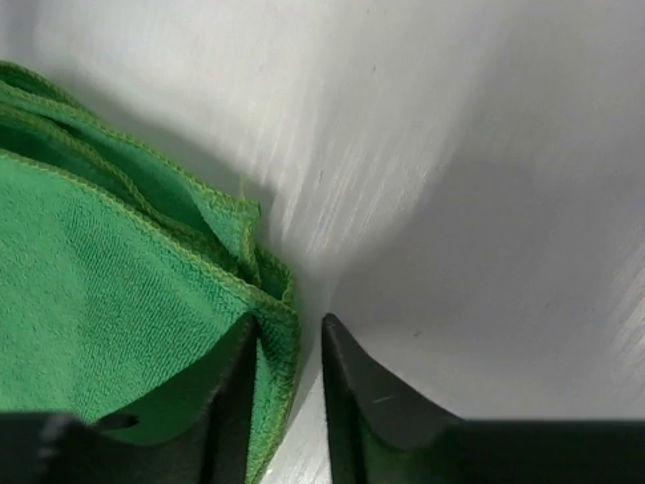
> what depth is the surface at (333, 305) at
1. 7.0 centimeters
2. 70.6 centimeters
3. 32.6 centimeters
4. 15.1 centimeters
4.
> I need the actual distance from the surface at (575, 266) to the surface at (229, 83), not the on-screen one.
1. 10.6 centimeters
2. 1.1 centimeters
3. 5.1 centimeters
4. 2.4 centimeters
1.
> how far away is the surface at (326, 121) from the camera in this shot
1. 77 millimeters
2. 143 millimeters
2.
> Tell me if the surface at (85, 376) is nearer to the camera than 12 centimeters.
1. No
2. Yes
1.
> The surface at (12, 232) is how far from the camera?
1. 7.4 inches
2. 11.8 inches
1.
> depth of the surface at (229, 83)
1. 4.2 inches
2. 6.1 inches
2.
